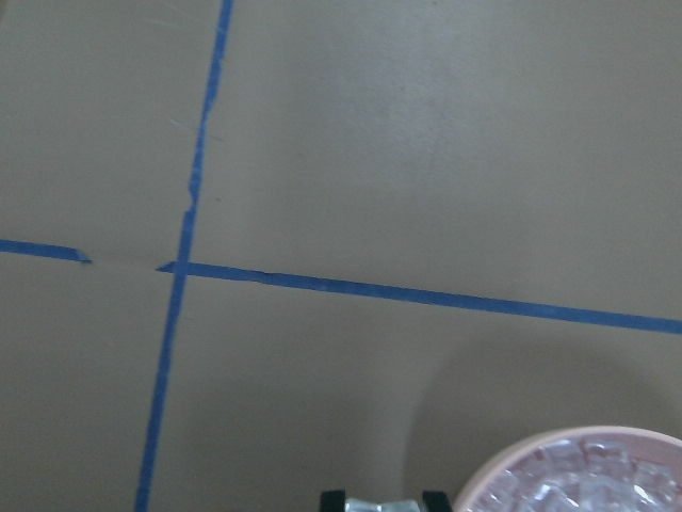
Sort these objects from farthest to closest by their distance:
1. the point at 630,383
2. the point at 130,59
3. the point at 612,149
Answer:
the point at 130,59, the point at 612,149, the point at 630,383

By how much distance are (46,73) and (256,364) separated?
30.5 cm

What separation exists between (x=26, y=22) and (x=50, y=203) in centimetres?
16.6

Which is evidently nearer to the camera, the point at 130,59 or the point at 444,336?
the point at 444,336

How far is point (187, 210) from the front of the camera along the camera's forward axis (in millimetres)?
393

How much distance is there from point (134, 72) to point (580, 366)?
424 mm

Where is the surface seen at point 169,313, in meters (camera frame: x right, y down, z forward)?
(-0.134, 0.045, 0.382)

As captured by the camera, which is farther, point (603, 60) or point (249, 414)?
point (603, 60)

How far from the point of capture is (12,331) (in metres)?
0.387

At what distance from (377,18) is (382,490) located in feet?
1.213

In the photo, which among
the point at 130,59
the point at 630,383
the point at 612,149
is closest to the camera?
the point at 630,383

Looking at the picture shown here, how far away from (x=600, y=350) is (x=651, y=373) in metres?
0.039

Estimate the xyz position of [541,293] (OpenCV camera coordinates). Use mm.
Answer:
(150, 30, 371)

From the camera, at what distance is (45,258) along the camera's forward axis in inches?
15.49

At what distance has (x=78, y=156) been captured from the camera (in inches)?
15.93

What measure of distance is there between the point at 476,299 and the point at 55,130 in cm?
36.8

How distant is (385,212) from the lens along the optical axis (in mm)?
385

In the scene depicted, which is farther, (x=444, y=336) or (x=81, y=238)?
(x=81, y=238)

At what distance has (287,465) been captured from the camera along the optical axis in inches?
14.24

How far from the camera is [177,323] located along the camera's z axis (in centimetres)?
38.1

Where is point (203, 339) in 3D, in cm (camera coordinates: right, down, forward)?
(-10.7, 6.5, 37.8)

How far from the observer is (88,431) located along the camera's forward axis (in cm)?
37.2

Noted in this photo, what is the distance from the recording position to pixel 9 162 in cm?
40.7
